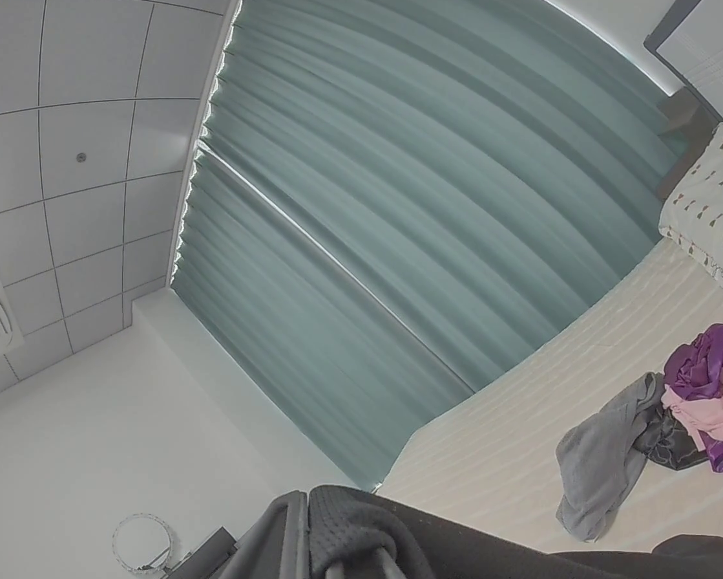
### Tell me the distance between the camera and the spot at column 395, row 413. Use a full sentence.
From the viewpoint of this photo, the spot at column 395, row 413 is 229 centimetres away.

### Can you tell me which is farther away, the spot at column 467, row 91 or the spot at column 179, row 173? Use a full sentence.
Of the spot at column 467, row 91 and the spot at column 179, row 173, the one farther from the camera is the spot at column 179, row 173.

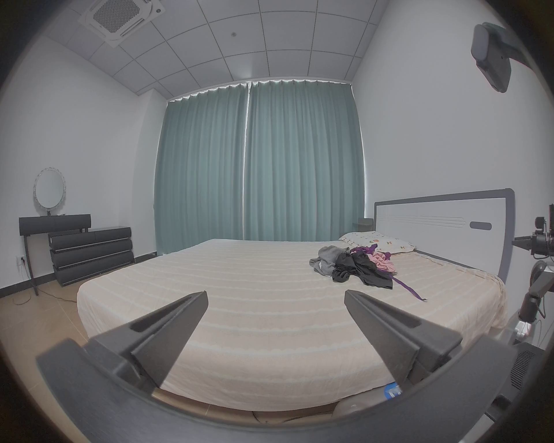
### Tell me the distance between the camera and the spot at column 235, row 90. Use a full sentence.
From the viewpoint of this photo, the spot at column 235, row 90 is 192 centimetres away.

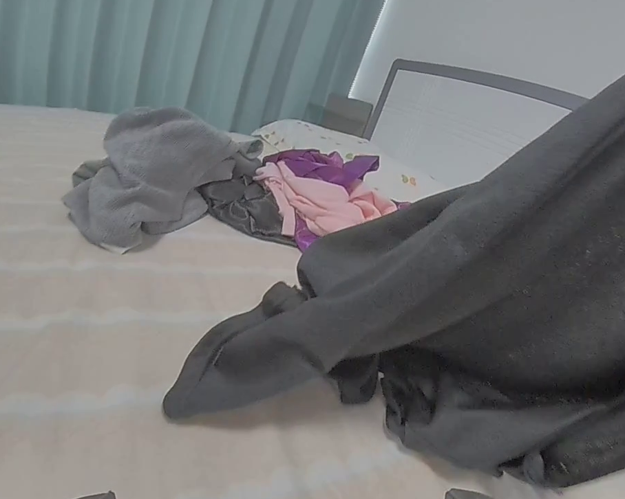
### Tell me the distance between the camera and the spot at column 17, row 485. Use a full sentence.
From the viewpoint of this photo, the spot at column 17, row 485 is 11 centimetres away.

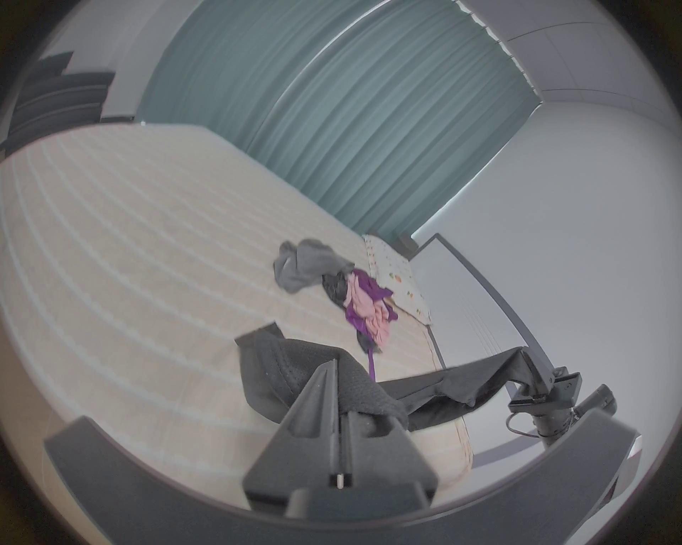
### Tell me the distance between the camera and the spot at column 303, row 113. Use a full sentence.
From the viewpoint of this photo, the spot at column 303, row 113 is 117 centimetres away.

